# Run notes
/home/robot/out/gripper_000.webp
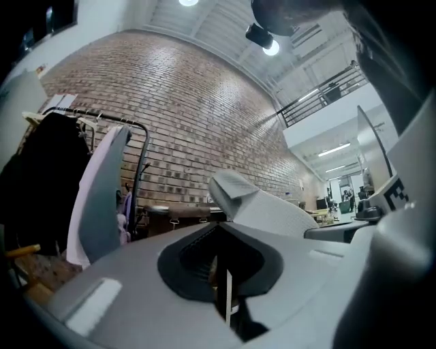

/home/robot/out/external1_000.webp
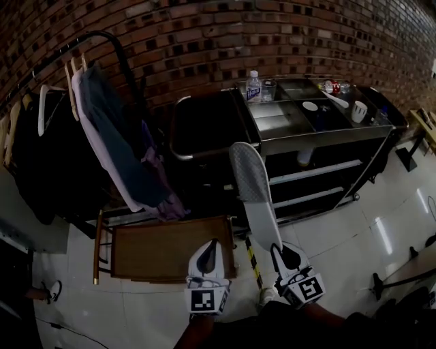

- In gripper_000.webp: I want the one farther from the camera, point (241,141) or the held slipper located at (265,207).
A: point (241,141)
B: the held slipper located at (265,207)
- A: point (241,141)
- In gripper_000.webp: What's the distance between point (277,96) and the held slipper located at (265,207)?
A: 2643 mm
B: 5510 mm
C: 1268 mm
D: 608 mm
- B: 5510 mm
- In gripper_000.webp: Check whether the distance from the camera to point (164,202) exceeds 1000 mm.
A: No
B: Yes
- A: No
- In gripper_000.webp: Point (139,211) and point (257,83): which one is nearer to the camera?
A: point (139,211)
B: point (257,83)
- A: point (139,211)
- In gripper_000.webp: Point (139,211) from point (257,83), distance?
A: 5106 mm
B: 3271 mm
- A: 5106 mm
